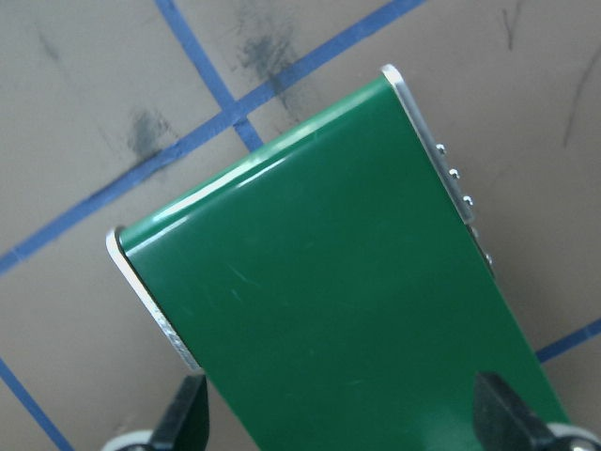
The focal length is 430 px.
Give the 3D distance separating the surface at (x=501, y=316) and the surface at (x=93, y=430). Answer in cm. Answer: 29.0 cm
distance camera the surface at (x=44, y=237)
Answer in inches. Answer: 11.3 in
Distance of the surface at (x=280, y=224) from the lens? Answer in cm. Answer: 20.8 cm
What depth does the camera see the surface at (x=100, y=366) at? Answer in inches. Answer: 12.0 in
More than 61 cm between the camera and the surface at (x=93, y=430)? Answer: no
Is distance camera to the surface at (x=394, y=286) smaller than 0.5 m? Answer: yes
